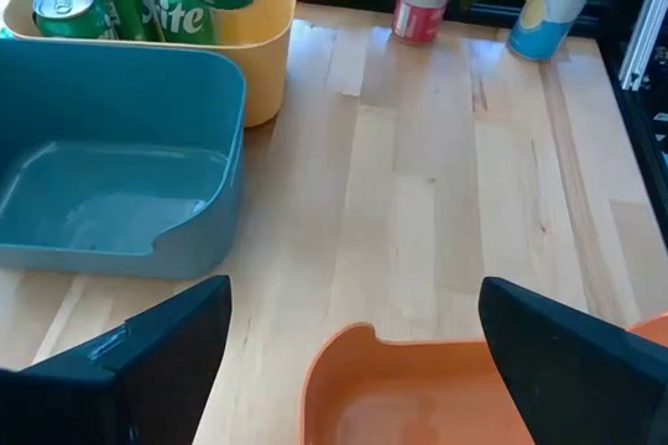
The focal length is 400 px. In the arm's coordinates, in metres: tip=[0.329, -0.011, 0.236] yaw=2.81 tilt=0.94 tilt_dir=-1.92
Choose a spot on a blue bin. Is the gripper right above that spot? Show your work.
Blue bin: at (76, 136)
Spot straight below the gripper: (314, 421)
Error right in the image: about -0.259 m
Error up in the image: about 0.278 m
Image right, in the arm's axes = (cos(yaw), sin(yaw)) = (cos(2.81), sin(2.81)) = (-0.946, 0.326)
Image up, in the arm's axes = (-sin(yaw), cos(yaw)) = (-0.326, -0.946)
Move = error right * image right + error up * image up = -0.259 * (-0.946, 0.326) + 0.278 * (-0.326, -0.946) = (0.154, -0.347) m
Goal = tip + move = (0.329, -0.011) + (0.154, -0.347) = (0.483, -0.358) m
Distance to move = sqrt(0.154^2 + (-0.347)^2) = 0.380 m
Lined up (within 0.02 m)? 0.380 >= 0.02, so no
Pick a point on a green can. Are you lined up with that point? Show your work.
Green can: at (76, 19)
Spot straight below the gripper: (314, 421)
Error right in the image: about -0.224 m
Error up in the image: about 0.321 m
Image right, in the arm's axes = (cos(yaw), sin(yaw)) = (cos(2.81), sin(2.81)) = (-0.946, 0.326)
Image up, in the arm's axes = (-sin(yaw), cos(yaw)) = (-0.326, -0.946)
Move = error right * image right + error up * image up = -0.224 * (-0.946, 0.326) + 0.321 * (-0.326, -0.946) = (0.107, -0.377) m
Goal = tip + move = (0.329, -0.011) + (0.107, -0.377) = (0.436, -0.388) m
Distance to move = sqrt(0.107^2 + (-0.377)^2) = 0.392 m
Lined up (within 0.02 m)? 0.392 >= 0.02, so no
